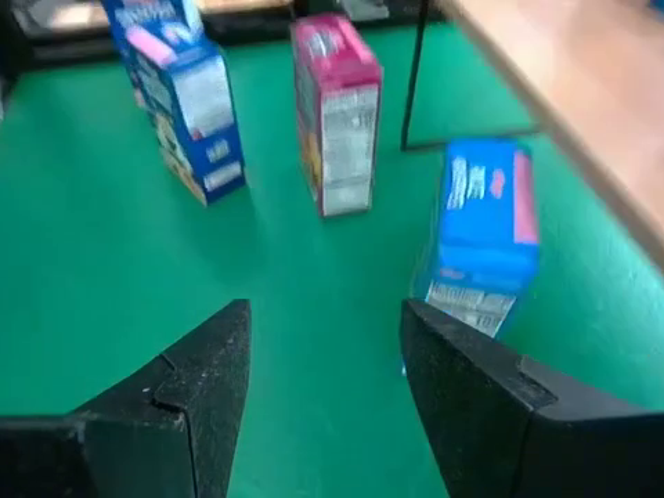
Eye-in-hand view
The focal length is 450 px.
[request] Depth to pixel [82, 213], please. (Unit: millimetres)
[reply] Roughly 360mm.
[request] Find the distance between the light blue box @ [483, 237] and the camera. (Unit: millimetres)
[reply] Roughly 190mm.
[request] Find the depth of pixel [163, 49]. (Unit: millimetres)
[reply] Roughly 282mm.
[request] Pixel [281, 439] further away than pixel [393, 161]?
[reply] No.
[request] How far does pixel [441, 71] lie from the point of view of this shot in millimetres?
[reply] Roughly 496mm.
